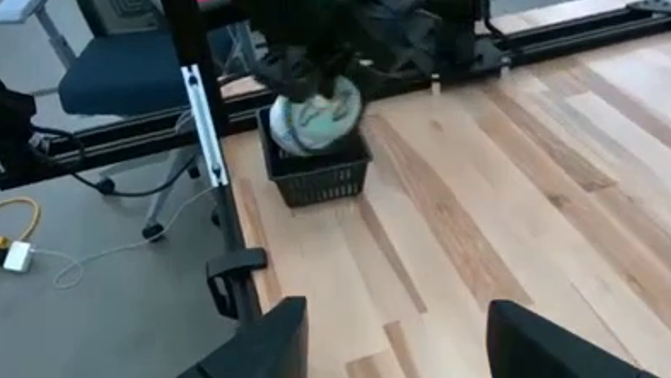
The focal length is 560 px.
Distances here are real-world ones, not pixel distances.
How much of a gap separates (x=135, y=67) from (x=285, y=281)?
1.503 m

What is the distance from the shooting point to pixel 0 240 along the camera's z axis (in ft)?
6.718

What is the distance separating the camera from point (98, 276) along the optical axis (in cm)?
192.3

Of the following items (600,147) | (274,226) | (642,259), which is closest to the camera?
(642,259)

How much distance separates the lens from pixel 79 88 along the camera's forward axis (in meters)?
1.754

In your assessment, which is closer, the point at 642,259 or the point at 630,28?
the point at 642,259

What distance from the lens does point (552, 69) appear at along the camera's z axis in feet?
2.696

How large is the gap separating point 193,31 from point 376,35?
290 millimetres

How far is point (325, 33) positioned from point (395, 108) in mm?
322

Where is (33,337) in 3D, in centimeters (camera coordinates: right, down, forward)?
(-95.0, 46.9, 172.7)

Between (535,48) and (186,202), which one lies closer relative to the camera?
(535,48)

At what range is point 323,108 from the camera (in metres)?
0.569

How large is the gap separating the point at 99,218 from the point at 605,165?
6.503ft

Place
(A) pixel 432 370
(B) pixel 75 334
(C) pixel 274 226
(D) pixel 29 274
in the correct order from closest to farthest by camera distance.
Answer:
(A) pixel 432 370 < (C) pixel 274 226 < (B) pixel 75 334 < (D) pixel 29 274

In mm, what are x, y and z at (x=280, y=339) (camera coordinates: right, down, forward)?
(-8, 23, 83)

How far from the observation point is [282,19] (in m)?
0.446

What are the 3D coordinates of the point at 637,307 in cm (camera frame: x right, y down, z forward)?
(26.3, 10.3, 46.8)

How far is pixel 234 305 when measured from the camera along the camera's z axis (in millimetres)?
538

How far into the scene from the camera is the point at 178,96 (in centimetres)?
176.5

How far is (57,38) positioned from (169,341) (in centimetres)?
111.7

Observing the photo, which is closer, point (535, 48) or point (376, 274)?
point (376, 274)

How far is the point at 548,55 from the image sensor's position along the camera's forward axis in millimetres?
846

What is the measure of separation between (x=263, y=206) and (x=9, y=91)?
34.8cm
